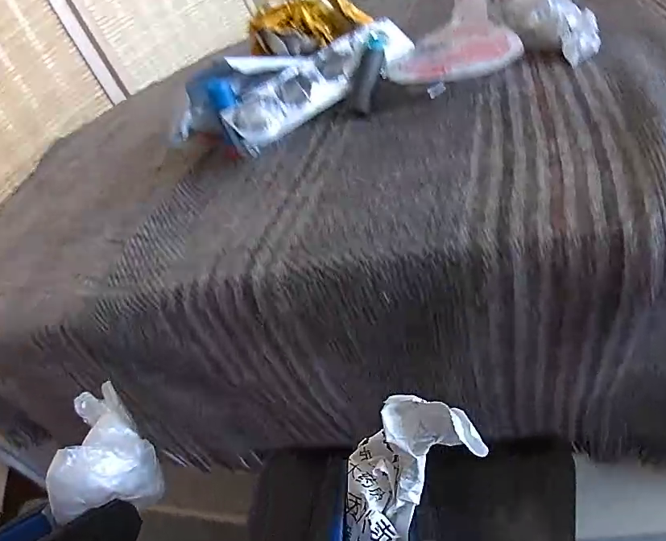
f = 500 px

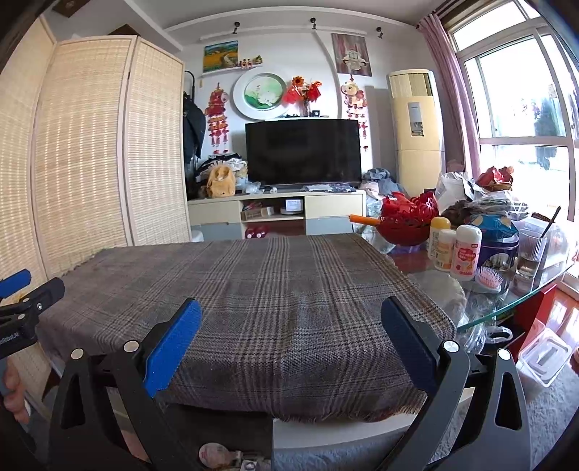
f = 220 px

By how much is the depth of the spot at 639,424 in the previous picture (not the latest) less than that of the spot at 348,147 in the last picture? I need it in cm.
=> 176.7
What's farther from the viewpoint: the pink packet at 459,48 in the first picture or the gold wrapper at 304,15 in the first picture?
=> gold wrapper
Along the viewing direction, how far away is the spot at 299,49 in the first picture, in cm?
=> 26.9
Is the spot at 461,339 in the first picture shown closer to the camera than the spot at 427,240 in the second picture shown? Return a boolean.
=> true
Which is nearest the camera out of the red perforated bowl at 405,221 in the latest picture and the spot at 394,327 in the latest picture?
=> spot at 394,327 in the latest picture
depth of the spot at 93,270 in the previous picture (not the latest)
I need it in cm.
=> 24.5
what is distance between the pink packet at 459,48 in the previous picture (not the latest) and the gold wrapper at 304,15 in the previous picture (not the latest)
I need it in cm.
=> 9.2
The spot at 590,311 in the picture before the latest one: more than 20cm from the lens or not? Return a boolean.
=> false
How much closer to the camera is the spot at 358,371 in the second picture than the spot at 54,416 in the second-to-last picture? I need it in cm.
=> 8.9
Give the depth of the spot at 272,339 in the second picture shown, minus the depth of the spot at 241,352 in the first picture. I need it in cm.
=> 6.1
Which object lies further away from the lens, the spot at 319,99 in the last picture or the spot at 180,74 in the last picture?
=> spot at 319,99 in the last picture
